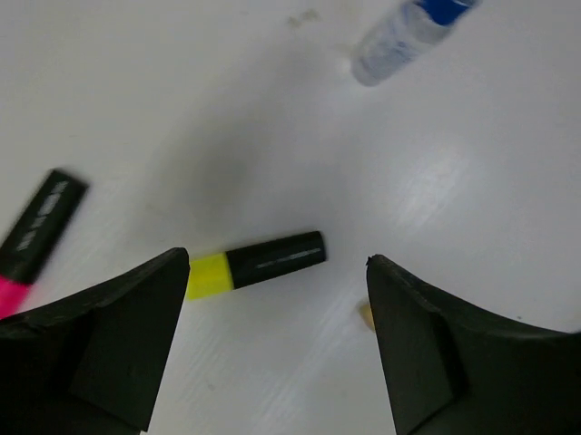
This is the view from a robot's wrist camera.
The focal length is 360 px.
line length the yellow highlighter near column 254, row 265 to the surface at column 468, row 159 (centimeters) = 20.0
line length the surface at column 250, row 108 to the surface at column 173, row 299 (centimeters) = 16.5
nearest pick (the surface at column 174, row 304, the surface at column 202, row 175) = surface at column 174, row 304
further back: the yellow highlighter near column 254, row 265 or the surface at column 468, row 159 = surface at column 468, row 159
